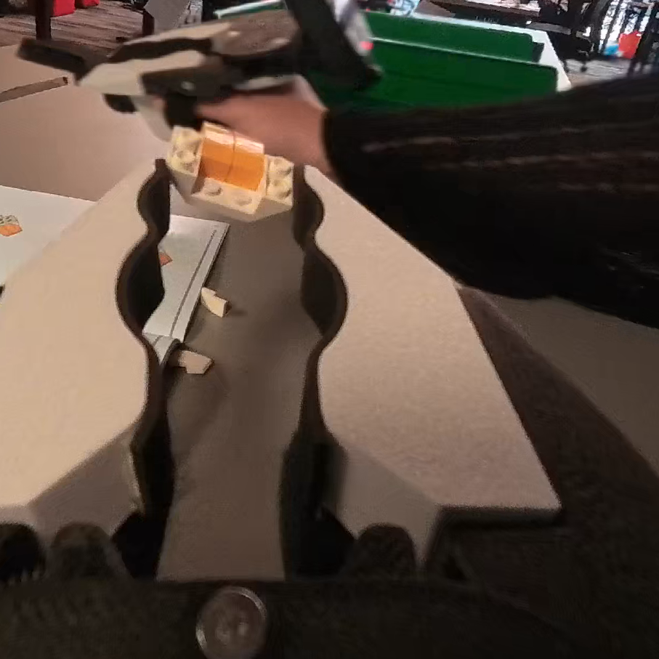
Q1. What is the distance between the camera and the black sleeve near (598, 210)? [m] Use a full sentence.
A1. From the viewpoint of this photo, the black sleeve near (598, 210) is 0.289 m away.

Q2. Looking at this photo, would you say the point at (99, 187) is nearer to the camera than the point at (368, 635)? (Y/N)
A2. N.

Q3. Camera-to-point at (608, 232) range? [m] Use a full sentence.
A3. The depth at the point at (608, 232) is 0.293 m.

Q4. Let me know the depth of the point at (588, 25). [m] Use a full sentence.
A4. The estimated depth of the point at (588, 25) from the camera is 3.700 m.

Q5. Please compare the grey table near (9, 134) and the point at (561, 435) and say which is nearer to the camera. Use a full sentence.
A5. In the depth comparison of the grey table near (9, 134) and the point at (561, 435), the closer one is the point at (561, 435).

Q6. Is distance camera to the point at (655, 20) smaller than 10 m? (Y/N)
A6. Y.

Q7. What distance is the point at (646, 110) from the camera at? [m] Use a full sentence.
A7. From the look of it, the point at (646, 110) is 0.287 m from the camera.

